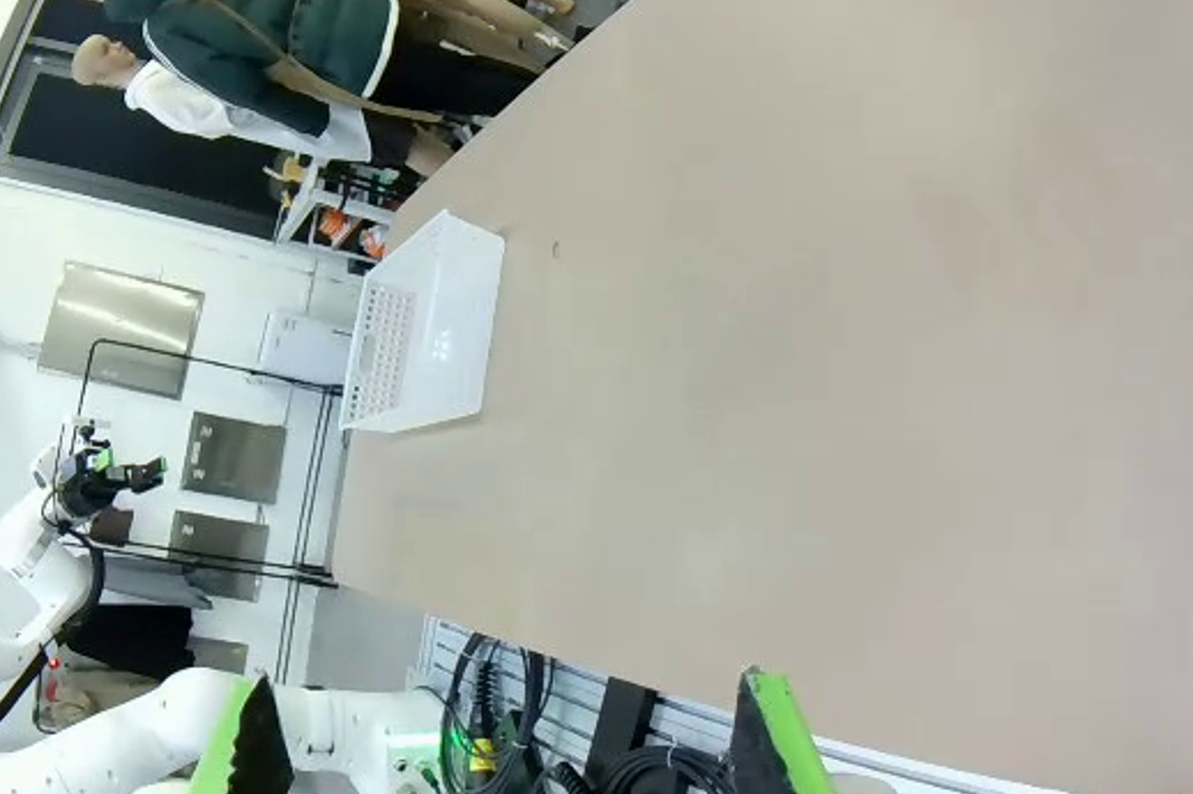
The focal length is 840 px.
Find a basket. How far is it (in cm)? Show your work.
Pixel: (431, 330)
Opposite edges: (408, 429), (438, 214)
Size in pixels = √((438 - 408)² + (429 - 214)²) = 217 px
Physical size ≈ 24.0 cm
Distance from the camera = focal length · physical size / size in pixels = 840 · 24.0 / 217 = 92.9 cm
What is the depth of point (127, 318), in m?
4.060
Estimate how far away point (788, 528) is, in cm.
43.9
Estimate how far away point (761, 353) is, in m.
0.483
